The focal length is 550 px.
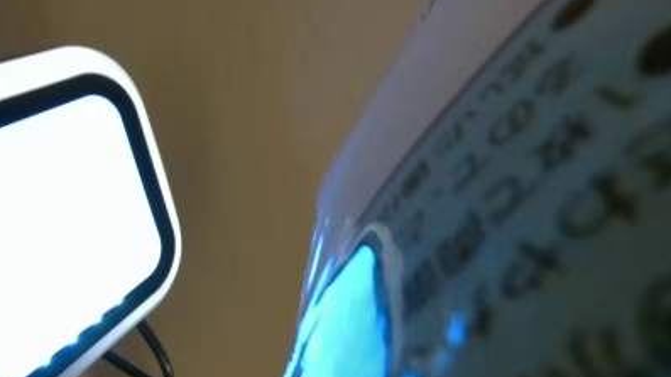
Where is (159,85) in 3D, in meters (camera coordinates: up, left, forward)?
(0.043, 0.073, 0.237)

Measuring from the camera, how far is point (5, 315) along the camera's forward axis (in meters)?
0.144

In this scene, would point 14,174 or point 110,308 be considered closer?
point 14,174

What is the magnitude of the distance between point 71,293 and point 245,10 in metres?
0.124

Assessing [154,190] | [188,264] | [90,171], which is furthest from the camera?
[188,264]

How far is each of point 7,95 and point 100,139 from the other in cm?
3.0

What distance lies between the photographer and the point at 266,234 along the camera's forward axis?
0.262 meters

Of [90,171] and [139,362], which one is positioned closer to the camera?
[90,171]

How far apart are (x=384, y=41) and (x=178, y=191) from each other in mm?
116

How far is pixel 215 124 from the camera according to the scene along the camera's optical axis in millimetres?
243

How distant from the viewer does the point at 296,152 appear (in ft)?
0.803

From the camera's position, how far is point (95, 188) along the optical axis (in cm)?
16.9

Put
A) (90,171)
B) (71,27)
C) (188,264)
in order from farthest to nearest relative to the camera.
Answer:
(188,264)
(71,27)
(90,171)

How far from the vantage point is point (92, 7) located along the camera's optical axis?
0.226 m

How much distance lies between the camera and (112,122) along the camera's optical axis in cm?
17.3

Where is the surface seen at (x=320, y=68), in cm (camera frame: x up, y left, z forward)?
(4.9, 0.6, 22.8)

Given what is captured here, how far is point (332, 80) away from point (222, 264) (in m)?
0.106

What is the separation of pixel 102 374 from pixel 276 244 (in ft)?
0.415

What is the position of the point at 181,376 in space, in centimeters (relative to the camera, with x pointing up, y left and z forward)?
(-10.3, 8.3, 30.2)

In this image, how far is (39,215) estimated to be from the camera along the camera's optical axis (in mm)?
153

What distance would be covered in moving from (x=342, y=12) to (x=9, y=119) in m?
0.125

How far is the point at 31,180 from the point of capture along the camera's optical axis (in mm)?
151
